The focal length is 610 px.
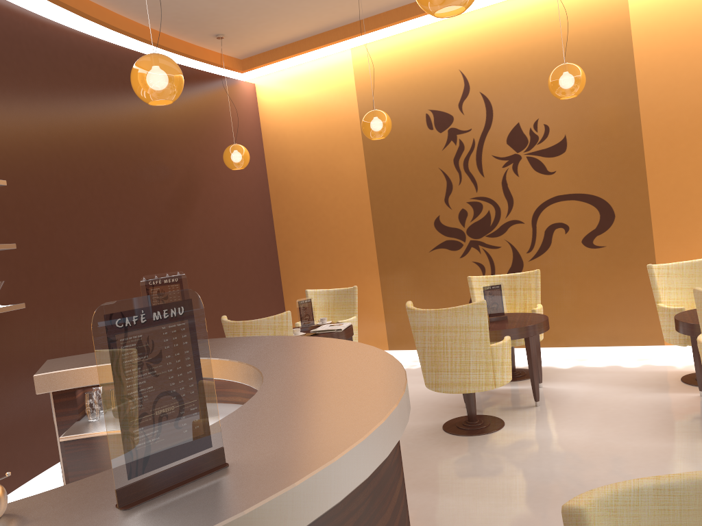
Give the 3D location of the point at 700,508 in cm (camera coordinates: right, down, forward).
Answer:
(74, 52, 128)

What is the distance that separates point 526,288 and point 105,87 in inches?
182

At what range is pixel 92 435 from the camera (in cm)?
286

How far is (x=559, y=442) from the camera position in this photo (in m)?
4.17

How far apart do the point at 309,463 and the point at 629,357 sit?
5.70 m

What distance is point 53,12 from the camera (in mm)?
5369

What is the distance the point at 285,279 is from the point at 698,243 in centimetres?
492

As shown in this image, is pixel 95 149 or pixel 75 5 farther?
pixel 95 149

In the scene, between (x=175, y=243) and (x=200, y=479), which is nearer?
(x=200, y=479)

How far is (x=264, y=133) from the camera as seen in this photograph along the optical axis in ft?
27.1

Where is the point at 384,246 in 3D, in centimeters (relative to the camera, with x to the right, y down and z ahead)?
(41, -21, 752)

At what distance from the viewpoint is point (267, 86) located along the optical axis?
8151mm

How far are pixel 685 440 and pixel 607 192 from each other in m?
2.98

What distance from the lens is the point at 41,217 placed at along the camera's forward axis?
495cm

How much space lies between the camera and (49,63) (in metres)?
5.25

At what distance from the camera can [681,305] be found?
539cm

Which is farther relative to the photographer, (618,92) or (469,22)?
(469,22)

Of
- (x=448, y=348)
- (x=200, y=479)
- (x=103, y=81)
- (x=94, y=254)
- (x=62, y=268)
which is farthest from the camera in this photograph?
(x=103, y=81)

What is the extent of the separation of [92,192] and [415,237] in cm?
360

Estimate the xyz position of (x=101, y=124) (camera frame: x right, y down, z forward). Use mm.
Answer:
(-2383, -1317, 5798)

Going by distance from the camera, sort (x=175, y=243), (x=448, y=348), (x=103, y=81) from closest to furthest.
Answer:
(x=448, y=348) < (x=103, y=81) < (x=175, y=243)

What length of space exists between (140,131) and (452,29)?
141 inches

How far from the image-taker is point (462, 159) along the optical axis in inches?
272
